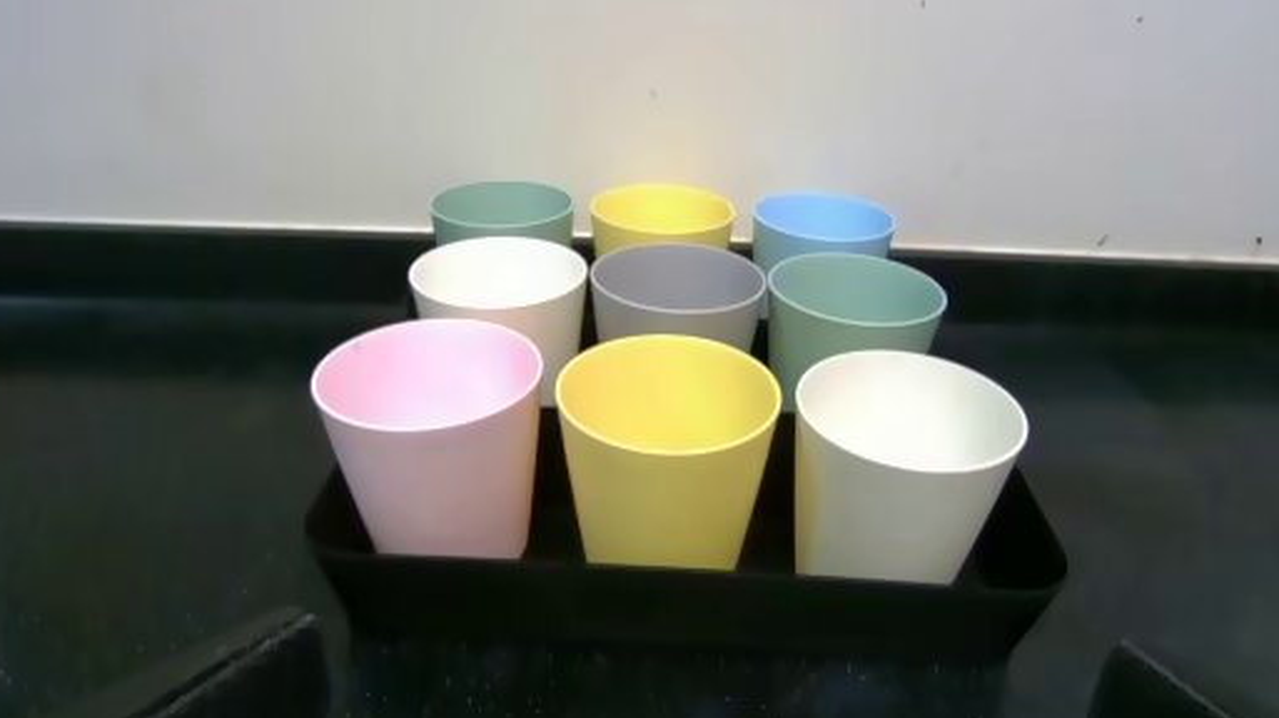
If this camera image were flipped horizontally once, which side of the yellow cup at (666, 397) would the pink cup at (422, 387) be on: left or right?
right
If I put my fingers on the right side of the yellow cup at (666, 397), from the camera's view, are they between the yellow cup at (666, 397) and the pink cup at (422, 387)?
no
